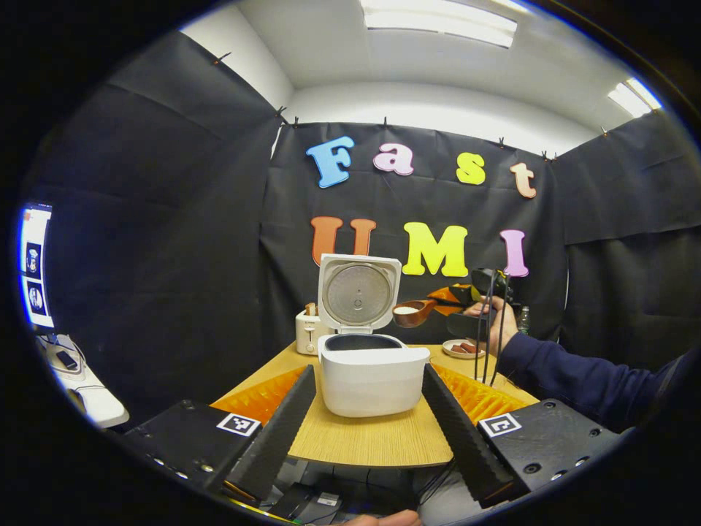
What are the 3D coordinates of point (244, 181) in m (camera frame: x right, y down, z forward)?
(-0.505, -0.425, 0.943)

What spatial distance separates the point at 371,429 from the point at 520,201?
56.41 inches

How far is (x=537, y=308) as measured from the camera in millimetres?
986

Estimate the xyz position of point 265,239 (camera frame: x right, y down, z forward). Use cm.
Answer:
(-41.8, -12.7, 107.9)

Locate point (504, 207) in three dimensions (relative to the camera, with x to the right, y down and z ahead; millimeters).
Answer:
(859, -369, 1071)

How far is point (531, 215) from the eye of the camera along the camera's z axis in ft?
3.38

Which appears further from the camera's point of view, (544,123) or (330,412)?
(544,123)

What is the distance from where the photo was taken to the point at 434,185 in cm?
112.5

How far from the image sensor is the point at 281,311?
3.527ft

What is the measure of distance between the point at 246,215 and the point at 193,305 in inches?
20.05

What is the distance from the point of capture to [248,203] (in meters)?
0.99

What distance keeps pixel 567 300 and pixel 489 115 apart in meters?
1.55

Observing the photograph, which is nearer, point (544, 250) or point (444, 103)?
point (544, 250)

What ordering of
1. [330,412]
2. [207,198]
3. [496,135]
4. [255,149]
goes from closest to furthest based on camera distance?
[330,412], [207,198], [255,149], [496,135]

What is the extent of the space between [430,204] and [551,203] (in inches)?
33.71

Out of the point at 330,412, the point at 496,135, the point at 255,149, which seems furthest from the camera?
the point at 496,135

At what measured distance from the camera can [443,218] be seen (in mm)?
1114

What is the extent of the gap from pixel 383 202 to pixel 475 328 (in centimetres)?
95.4

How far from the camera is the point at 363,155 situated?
1148 mm

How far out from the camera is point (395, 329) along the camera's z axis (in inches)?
41.60

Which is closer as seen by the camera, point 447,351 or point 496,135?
point 447,351

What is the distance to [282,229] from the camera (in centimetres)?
109.6

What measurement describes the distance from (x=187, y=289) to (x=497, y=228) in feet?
4.90
